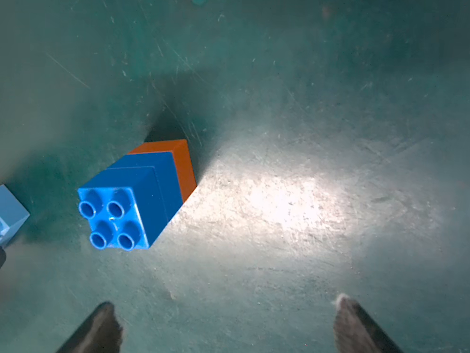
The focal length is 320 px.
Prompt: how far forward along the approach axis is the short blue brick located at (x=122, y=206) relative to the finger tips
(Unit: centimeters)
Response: 5.4

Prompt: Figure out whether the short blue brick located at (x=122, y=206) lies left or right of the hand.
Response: left

